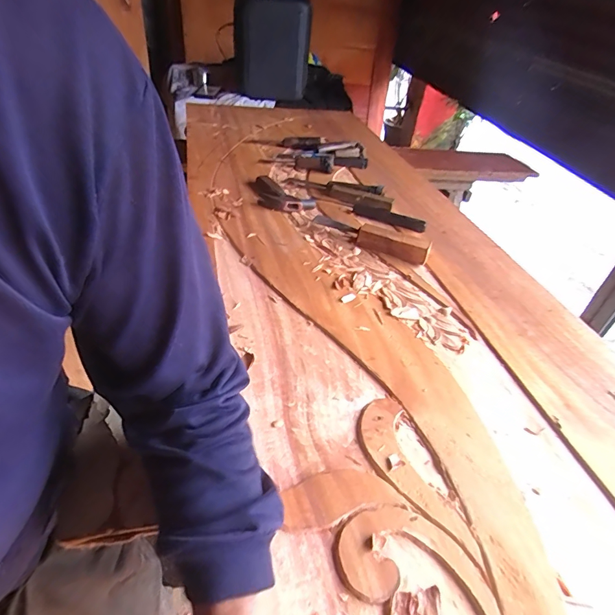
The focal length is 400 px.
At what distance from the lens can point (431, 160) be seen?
47.38 inches

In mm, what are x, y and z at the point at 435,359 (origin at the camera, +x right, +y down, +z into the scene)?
(169, 68, 524)

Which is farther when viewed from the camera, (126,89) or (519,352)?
(519,352)

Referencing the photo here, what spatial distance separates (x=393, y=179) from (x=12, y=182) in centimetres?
96.3

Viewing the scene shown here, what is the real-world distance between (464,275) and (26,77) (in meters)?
0.67

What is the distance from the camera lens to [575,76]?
1360 mm

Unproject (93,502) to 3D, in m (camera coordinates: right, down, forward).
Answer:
(-0.198, 0.181, 0.370)

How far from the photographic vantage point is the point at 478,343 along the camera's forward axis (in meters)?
0.56

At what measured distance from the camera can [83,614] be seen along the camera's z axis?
0.48 meters

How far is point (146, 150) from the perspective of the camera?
200 mm

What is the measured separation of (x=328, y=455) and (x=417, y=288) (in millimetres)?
339

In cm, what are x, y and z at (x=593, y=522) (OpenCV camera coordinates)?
(27.3, 20.5, 37.8)

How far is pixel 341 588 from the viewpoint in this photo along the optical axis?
317 mm

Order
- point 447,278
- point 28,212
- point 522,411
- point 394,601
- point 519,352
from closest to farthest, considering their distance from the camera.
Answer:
point 28,212 < point 394,601 < point 522,411 < point 519,352 < point 447,278

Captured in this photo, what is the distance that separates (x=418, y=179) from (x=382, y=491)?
0.81 meters

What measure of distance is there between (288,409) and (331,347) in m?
0.12

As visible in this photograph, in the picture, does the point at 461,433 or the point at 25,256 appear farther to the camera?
the point at 461,433

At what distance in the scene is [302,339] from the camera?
529 mm

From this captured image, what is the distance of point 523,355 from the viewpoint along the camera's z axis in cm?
54.5

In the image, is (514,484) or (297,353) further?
(297,353)

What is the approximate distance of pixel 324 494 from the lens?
0.37 metres

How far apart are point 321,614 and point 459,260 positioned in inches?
23.51

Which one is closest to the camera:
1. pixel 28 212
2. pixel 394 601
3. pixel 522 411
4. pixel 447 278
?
pixel 28 212
